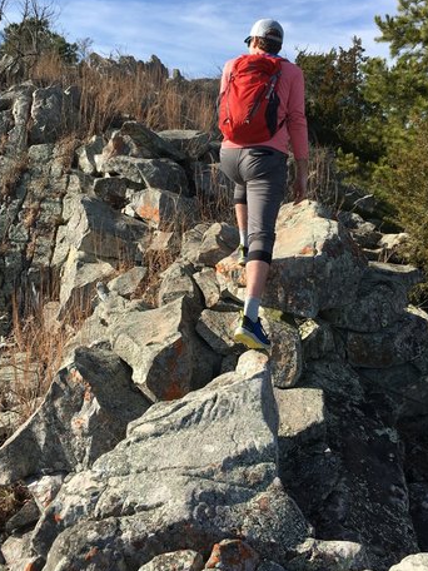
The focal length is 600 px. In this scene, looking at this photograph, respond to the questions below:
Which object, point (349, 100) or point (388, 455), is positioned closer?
point (388, 455)

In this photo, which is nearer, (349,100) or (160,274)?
(160,274)

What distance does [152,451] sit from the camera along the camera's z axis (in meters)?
3.10

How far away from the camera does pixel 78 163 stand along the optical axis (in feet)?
26.1

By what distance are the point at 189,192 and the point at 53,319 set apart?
2533mm

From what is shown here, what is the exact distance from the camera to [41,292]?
6.80 m

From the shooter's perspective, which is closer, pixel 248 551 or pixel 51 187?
pixel 248 551

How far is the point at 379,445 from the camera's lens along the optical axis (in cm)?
404

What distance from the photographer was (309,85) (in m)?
12.9

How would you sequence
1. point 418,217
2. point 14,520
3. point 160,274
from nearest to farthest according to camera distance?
1. point 14,520
2. point 160,274
3. point 418,217

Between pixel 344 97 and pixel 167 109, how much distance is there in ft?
14.4

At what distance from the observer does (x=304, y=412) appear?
3.82 m

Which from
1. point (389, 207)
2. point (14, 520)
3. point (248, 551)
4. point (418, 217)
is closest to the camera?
point (248, 551)

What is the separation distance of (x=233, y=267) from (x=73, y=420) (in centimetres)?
167

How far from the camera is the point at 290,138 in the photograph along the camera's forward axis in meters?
4.16

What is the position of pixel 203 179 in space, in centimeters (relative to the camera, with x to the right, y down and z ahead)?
(-14, -135, 755)

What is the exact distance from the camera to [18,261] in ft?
23.2

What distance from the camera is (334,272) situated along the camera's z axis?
456cm

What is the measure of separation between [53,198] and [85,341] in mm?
3056

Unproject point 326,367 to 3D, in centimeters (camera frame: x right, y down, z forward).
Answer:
(85, 62, 453)

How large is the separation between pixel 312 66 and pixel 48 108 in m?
6.99

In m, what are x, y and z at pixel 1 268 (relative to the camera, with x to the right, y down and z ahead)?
(-2.52, -0.20, 7.11)

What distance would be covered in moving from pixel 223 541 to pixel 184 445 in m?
0.67
